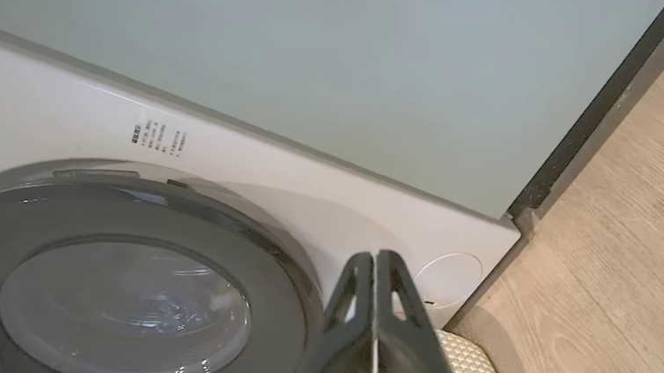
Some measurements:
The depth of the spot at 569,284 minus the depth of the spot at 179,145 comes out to 7.7 cm.
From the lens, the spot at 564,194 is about 58.2 cm away.
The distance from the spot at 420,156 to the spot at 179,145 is 25.5 cm.
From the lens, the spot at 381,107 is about 45.5 cm away.
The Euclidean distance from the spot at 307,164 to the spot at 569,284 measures 36.9 cm.
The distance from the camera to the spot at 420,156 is 49.3 cm.
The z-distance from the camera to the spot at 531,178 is 55.1 cm.
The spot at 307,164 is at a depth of 47.9 cm.
